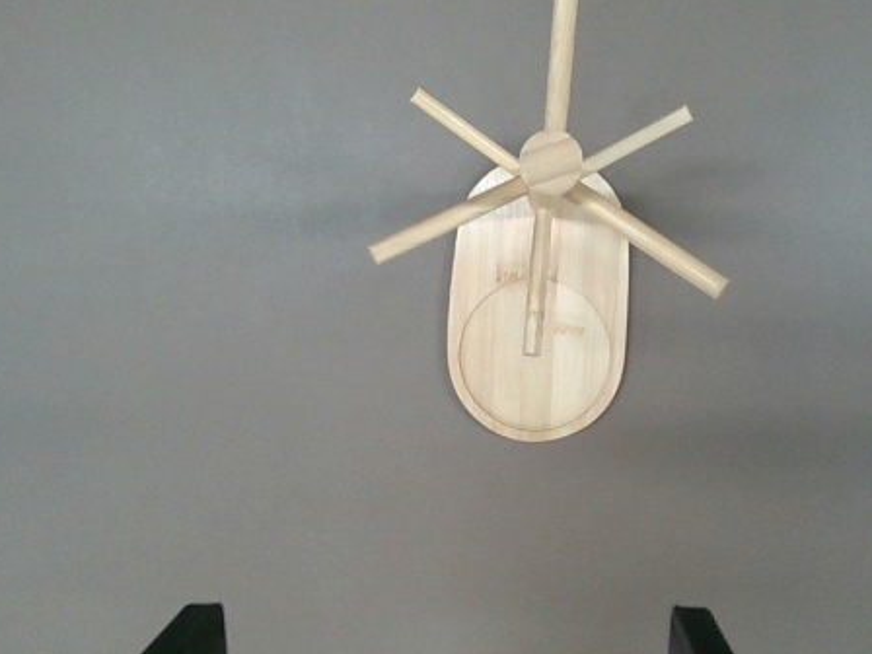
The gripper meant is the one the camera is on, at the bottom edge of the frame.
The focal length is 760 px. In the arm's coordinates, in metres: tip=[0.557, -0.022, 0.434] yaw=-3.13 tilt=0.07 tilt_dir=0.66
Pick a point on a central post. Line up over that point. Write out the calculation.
Central post: pixel (549, 162)
Going straight down, the gripper lands at: (511, 374)
Gap right in the image ≈ 0.025 m
Gap up in the image ≈ 0.124 m
Image right, in the arm's axes = (cos(yaw), sin(yaw)) = (cos(-3.13), sin(-3.13)) = (-1.000, -0.012)
Image up, in the arm's axes = (-sin(yaw), cos(yaw)) = (0.012, -1.000)
Move = gap right · image right + gap up · image up = 0.025 · (-1.000, -0.012) + 0.124 · (0.012, -1.000) = (-0.024, -0.124) m
Goal = tip + move = (0.557, -0.022) + (-0.024, -0.124) = (0.533, -0.146) m
Distance to move = √((-0.024)² + (-0.124)²) = 0.126 m
Lined up before the move (within 0.02 m)? 0.126 ≥ 0.02, so no
